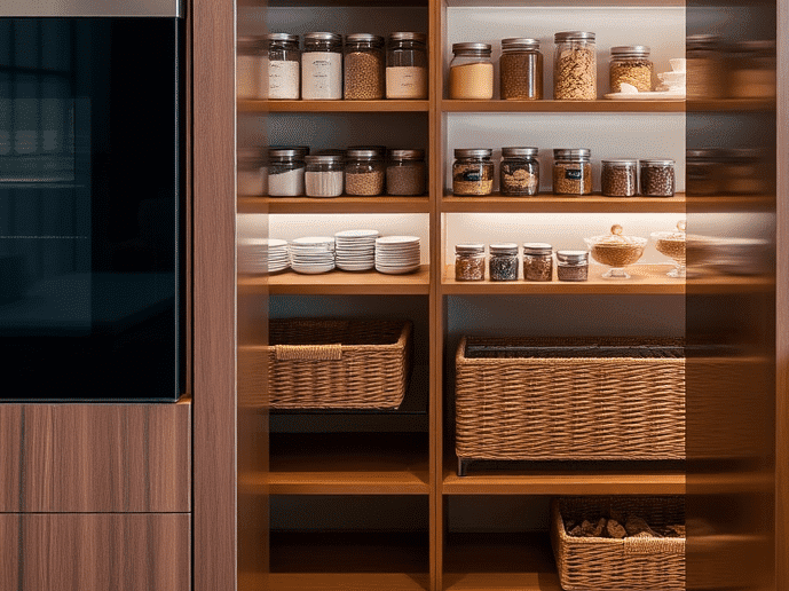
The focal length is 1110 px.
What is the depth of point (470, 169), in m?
2.69
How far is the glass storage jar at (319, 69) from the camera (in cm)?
268.8
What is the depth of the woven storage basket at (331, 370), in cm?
264.6
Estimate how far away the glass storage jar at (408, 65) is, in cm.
268.6
